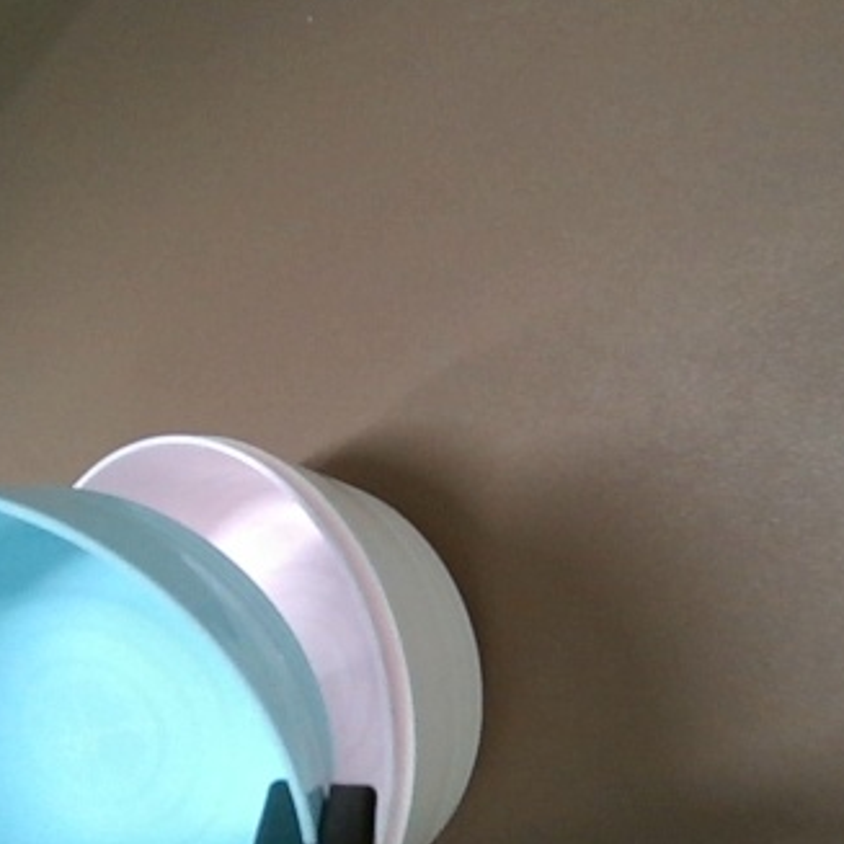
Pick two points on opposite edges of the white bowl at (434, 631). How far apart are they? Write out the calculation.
True size ≈ 10.5 cm
Edges: (194, 436), (464, 792)
Apparent size = sqrt((464 - 194)^2 + (792 - 436)^2) = 447 px
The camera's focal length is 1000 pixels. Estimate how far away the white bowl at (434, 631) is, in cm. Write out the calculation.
Depth = focal length * true size / apparent size = 1000 * 10.5 / 447 = 23.5 cm
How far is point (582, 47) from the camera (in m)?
0.225
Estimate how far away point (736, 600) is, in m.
0.202
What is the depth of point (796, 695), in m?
0.195
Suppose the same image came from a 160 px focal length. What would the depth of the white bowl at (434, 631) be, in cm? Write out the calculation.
Depth = focal length * true size / apparent size = 160 * 10.5 / 447 = 3.8 cm
